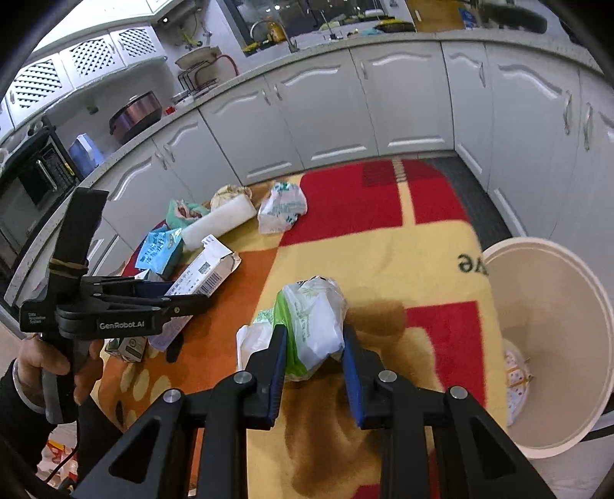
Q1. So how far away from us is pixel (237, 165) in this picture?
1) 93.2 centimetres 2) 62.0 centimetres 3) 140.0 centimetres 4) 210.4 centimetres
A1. 3) 140.0 centimetres

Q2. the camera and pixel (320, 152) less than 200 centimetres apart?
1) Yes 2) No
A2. 1) Yes

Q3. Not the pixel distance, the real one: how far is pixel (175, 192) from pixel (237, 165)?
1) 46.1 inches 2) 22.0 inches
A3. 2) 22.0 inches

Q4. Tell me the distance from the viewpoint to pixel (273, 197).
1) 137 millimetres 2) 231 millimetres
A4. 2) 231 millimetres

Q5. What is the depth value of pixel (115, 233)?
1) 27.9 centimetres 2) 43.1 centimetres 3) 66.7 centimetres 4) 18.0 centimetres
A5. 3) 66.7 centimetres

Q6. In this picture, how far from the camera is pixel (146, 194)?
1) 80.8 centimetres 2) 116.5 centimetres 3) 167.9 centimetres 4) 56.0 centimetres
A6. 1) 80.8 centimetres

